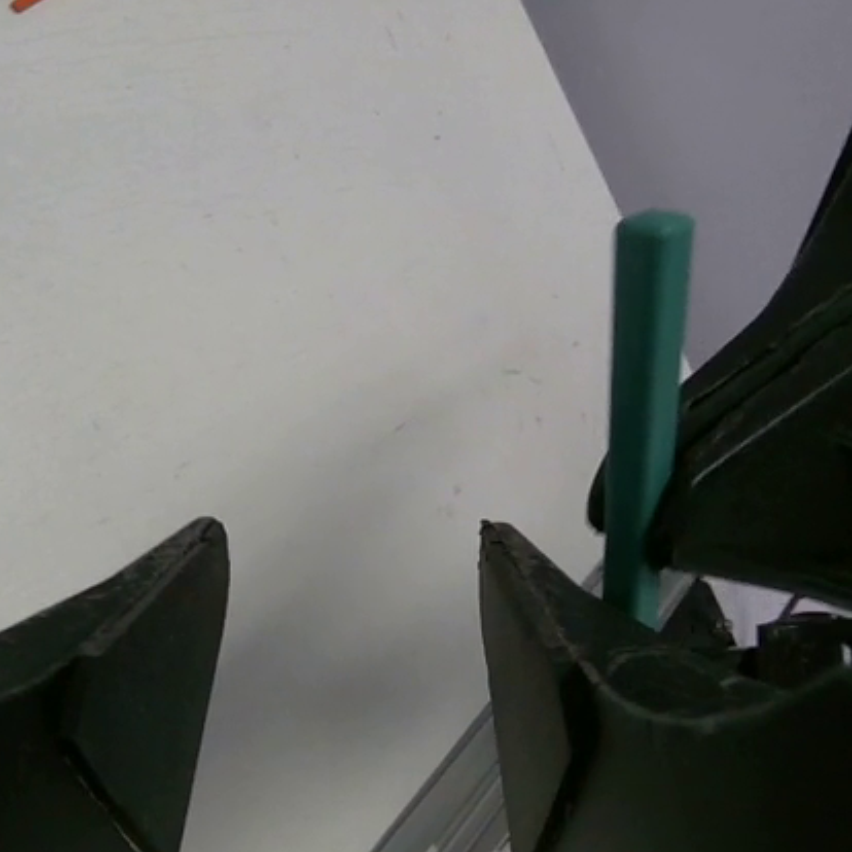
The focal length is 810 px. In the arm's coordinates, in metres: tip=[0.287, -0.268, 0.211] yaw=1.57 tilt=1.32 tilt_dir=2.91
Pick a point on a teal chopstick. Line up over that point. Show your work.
Teal chopstick: pixel (653, 241)
Going straight down, the gripper lands at: (350, 537)
Offset right in the image ~ -0.023 m (measured parallel to the ground, though from here the point appears right of the landing spot)
Offset up in the image ~ 0.015 m
Image right, in the arm's axes = (cos(yaw), sin(yaw)) = (cos(1.57), sin(1.57)) = (0.001, 1.000)
Image up, in the arm's axes = (-sin(yaw), cos(yaw)) = (-1.000, 0.001)
Move = offset right * image right + offset up * image up = -0.023 * (0.001, 1.000) + 0.015 * (-1.000, 0.001) = (-0.015, -0.023) m
New position = tip + move = (0.287, -0.268) + (-0.015, -0.023) = (0.272, -0.291) m
Length of the move = sqrt((-0.015)**2 + (-0.023)**2) = 0.027 m
Lined up already (within 0.02 m)? 0.027 >= 0.02, so no
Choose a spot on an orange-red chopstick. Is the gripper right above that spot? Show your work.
Orange-red chopstick: pixel (17, 5)
Going straight down, the gripper lands at: (350, 537)
Offset right in the image ~ -0.037 m
Offset up in the image ~ 0.262 m
Image right, in the arm's axes = (cos(yaw), sin(yaw)) = (cos(1.57), sin(1.57)) = (0.001, 1.000)
Image up, in the arm's axes = (-sin(yaw), cos(yaw)) = (-1.000, 0.001)
Move = offset right * image right + offset up * image up = -0.037 * (0.001, 1.000) + 0.262 * (-1.000, 0.001) = (-0.262, -0.037) m
New position = tip + move = (0.287, -0.268) + (-0.262, -0.037) = (0.025, -0.305) m
Length of the move = sqrt((-0.262)**2 + (-0.037)**2) = 0.265 m
Lined up (within 0.02 m)? 0.265 >= 0.02, so no
